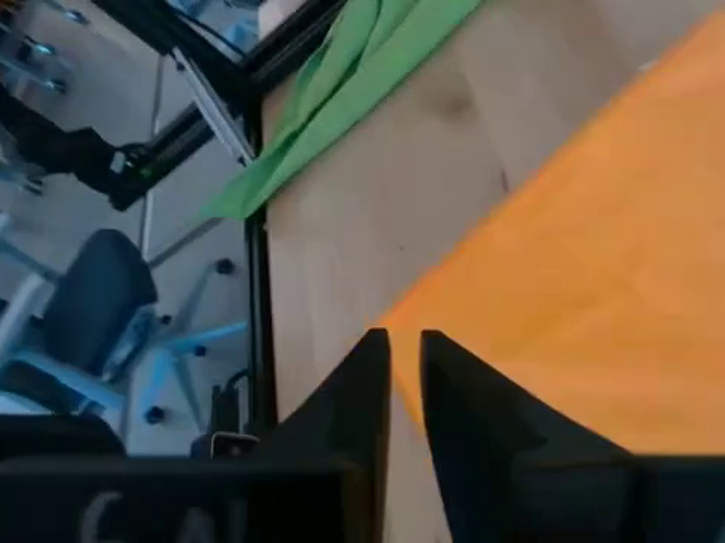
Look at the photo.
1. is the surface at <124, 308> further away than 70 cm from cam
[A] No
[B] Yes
B
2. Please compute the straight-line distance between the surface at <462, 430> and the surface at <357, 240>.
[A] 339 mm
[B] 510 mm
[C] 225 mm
A
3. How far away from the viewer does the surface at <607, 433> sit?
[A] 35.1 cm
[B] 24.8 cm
B
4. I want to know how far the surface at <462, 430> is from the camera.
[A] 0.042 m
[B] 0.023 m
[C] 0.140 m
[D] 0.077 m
D
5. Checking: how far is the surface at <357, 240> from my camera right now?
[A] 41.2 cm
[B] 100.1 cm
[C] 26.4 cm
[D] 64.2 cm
A
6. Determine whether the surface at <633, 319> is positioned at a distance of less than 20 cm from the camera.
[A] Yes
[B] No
B
